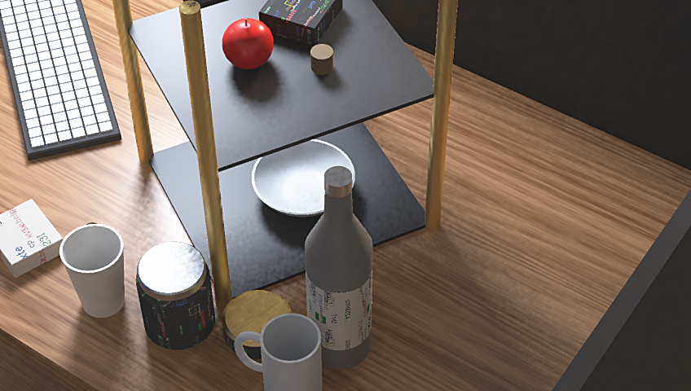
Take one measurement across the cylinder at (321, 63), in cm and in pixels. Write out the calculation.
True span ~ 3.6 cm
Endpoints: (321, 44), (321, 74)
Span in pixels = 74 - 44 = 30 px
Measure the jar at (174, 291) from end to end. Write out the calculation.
True span ~ 13.1 cm
Endpoints: (168, 242), (181, 348)
Span in pixels = sqrt((181 - 168)**2 + (348 - 242)**2) = 107 px
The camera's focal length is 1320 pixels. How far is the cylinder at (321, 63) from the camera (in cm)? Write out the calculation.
Distance = focal length * true span / span in pixels = 1320 * 3.6 / 30 = 158.4 cm
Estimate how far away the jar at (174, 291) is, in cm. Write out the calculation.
Distance = focal length * true span / span in pixels = 1320 * 13.1 / 107 = 161.6 cm
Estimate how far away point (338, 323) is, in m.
1.518
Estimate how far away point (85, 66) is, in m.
1.918
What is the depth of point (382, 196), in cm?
176.3
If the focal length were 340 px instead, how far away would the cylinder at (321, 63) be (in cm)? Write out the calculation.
Distance = focal length * true span / span in pixels = 340 * 3.6 / 30 = 40.8 cm
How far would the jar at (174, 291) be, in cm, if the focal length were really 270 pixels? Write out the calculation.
Distance = focal length * true span / span in pixels = 270 * 13.1 / 107 = 33.1 cm
